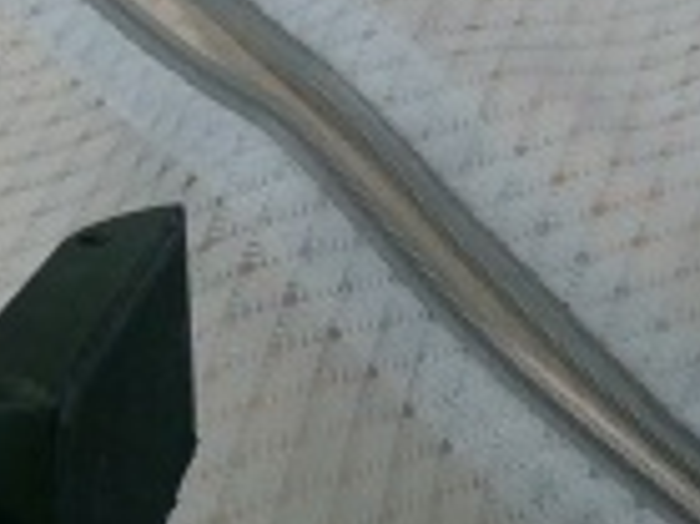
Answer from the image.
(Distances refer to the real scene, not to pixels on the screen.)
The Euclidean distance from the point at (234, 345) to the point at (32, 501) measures 0.08 meters.
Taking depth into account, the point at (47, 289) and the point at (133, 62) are 0.09 meters apart.
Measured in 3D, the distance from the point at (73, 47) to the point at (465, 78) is 0.06 meters.
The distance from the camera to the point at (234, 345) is 0.15 meters.
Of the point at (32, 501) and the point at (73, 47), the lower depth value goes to the point at (32, 501).
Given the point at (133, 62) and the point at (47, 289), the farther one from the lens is the point at (133, 62).
